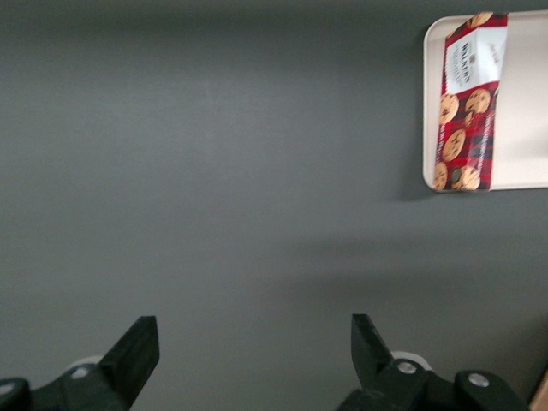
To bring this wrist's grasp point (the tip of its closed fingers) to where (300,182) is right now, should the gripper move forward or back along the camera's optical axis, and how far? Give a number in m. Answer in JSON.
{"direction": "forward", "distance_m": 0.379}

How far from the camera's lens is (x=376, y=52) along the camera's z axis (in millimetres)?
516

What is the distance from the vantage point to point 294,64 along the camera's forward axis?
1.702 feet

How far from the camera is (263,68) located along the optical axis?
1.704 feet

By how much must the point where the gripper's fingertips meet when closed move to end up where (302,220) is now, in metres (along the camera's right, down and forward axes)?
(0.056, -0.035, 0.387)

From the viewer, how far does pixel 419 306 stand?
0.568m

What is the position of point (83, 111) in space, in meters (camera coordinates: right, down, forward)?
(-0.310, -0.158, 0.530)

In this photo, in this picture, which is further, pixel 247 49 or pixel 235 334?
pixel 235 334

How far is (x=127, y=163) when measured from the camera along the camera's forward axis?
54.0cm

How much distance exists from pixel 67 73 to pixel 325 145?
426mm

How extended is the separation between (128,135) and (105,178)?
0.081 m

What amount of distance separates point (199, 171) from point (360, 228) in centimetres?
27.9

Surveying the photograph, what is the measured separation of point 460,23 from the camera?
0.507 metres

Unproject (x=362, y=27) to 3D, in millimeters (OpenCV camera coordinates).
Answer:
(134, -282, 512)

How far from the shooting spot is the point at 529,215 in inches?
21.50

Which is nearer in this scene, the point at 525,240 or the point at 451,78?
the point at 451,78

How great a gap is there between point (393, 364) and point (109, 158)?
0.550 meters

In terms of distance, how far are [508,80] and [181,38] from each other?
0.517 metres

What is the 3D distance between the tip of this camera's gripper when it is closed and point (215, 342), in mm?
464

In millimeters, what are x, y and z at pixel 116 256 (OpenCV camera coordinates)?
(-271, 79, 562)

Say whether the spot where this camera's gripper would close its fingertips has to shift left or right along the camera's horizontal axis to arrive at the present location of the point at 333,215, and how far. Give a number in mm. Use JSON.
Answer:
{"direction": "right", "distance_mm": 106}

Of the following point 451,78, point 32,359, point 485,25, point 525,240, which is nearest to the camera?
point 485,25

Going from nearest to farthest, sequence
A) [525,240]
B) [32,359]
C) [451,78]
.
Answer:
[451,78]
[525,240]
[32,359]

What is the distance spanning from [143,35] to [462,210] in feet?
1.916

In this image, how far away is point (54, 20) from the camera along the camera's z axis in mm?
513

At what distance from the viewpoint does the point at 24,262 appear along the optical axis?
56.5 cm

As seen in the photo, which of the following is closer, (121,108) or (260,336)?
(121,108)
